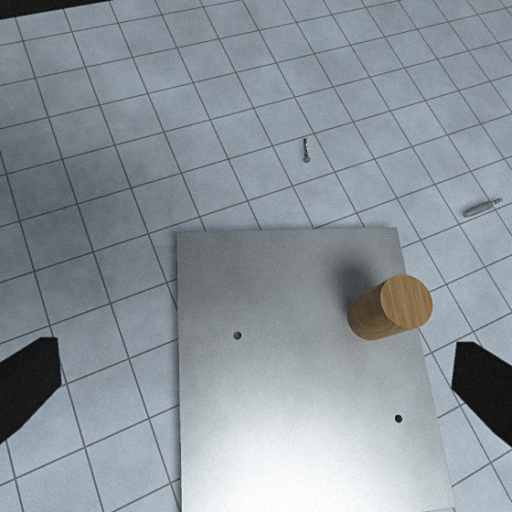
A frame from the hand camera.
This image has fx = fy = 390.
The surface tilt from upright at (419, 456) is 90°.
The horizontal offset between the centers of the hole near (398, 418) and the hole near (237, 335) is 4.6 inches.
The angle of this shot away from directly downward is 21°.
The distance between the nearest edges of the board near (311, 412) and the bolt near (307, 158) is 2.5 inches.
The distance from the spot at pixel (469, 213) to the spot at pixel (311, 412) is 8.1 inches.
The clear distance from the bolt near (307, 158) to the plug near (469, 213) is 5.2 inches.
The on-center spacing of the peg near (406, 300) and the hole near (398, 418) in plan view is 2.6 inches.
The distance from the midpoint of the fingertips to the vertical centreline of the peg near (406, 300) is 4.3 inches.
